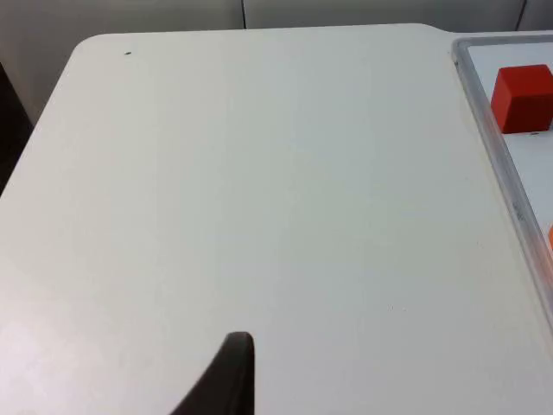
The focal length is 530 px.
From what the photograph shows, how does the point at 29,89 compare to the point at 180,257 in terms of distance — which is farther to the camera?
the point at 29,89

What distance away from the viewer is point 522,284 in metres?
0.457

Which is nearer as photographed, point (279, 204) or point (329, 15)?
point (279, 204)

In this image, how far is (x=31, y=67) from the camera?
0.893 m

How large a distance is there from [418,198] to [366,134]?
4.31 inches

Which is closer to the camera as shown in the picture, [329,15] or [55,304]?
[55,304]

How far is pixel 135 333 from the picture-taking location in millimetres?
447

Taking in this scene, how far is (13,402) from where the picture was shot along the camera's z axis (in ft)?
1.354

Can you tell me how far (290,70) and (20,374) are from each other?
0.467 m

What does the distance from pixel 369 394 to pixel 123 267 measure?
0.247 meters

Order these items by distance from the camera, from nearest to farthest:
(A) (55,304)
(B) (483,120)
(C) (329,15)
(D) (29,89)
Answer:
(A) (55,304) < (B) (483,120) < (C) (329,15) < (D) (29,89)

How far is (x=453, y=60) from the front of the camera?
683 mm

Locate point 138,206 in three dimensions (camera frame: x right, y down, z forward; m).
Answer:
(-0.145, -0.011, 0.544)

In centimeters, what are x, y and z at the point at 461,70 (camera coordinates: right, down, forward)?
(22.6, -18.2, 66.4)

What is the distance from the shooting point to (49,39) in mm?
852

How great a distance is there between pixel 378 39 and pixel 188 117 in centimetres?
28.7

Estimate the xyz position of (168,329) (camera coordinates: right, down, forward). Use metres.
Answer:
(-0.093, 0.095, 0.447)

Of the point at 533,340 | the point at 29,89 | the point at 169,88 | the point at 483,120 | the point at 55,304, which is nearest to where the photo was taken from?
the point at 533,340

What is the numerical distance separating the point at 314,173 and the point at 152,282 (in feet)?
0.664

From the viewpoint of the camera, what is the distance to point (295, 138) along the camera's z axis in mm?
601

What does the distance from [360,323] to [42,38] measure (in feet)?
2.333

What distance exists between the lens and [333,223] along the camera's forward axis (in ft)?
1.687

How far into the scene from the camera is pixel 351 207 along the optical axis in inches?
20.77
